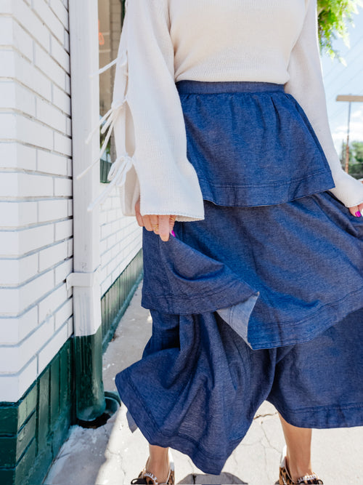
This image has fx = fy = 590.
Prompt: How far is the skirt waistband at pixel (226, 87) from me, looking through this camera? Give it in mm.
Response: 1734 millimetres.

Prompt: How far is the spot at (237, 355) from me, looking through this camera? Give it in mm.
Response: 1726 millimetres.

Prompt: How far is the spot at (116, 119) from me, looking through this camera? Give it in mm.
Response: 1707 millimetres.

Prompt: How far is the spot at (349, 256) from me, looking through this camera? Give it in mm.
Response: 1751 millimetres.

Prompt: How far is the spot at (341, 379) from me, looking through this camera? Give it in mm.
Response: 1790 millimetres.

